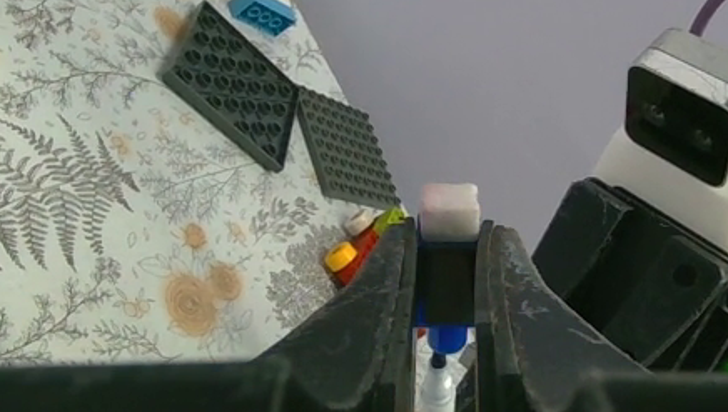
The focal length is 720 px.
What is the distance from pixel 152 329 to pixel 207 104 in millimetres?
211

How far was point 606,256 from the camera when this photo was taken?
237 mm

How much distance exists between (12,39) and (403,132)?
1.542ft

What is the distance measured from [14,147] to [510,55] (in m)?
0.529

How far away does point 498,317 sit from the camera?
3.62 inches

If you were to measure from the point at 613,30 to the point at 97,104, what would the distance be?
0.522 m

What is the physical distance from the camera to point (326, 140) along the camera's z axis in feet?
2.409

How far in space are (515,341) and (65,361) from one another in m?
0.377

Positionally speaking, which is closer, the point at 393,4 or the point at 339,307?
the point at 339,307

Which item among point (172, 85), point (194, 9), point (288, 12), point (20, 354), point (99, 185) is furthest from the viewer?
point (288, 12)

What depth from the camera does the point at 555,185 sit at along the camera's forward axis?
2.620ft

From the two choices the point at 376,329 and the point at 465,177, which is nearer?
the point at 376,329

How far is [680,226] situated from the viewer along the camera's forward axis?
23.4cm

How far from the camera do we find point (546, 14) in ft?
2.549

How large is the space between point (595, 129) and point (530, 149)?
78 millimetres

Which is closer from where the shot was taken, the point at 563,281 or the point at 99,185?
the point at 563,281

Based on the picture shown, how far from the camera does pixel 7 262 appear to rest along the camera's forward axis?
413 mm

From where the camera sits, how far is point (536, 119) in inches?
31.40

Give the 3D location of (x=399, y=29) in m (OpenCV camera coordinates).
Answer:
(0.045, -0.214, 0.856)

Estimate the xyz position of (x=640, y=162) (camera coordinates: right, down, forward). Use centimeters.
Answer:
(9.9, -1.5, 24.5)

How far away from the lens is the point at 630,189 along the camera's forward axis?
24.6cm

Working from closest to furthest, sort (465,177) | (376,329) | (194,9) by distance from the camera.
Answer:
1. (376,329)
2. (194,9)
3. (465,177)

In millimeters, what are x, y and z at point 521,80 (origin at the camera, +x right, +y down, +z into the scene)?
(182, -143, 800)
